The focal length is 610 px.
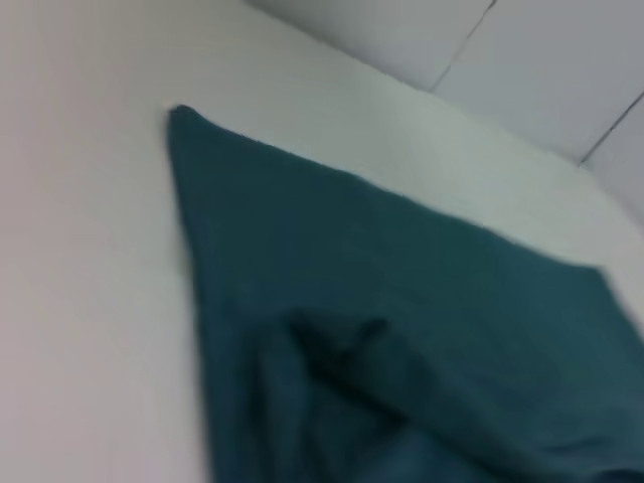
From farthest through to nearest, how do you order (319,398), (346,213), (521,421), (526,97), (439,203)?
(526,97) → (439,203) → (346,213) → (521,421) → (319,398)

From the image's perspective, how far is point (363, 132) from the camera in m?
0.69

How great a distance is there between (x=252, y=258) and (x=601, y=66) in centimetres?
86.9

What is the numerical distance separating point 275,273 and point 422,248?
0.19 m

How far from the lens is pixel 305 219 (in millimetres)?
471

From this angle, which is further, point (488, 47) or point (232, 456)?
point (488, 47)

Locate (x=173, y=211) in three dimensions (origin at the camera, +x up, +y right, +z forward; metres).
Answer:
(0.021, -0.091, 0.394)

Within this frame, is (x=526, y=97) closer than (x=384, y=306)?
No

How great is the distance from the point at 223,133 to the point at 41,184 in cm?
18.5

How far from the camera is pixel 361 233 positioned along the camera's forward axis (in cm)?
50.3

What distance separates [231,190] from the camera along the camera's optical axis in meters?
0.45

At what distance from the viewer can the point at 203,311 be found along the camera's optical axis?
339 mm

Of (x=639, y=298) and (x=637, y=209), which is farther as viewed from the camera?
(x=637, y=209)

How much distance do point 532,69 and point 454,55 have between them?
0.15 metres

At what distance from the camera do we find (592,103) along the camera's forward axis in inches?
42.35

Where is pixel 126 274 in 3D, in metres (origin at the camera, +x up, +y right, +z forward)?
(-0.016, -0.101, 0.330)

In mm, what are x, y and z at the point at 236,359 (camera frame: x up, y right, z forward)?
(-61, -41, 325)

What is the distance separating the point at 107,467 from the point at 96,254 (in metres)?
0.12

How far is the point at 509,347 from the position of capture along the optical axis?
487 mm

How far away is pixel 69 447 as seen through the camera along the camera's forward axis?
0.24 m

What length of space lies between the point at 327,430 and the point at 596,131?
99.3cm

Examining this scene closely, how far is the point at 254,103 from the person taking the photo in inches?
23.09

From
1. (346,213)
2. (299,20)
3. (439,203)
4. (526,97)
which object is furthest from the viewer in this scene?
(526,97)
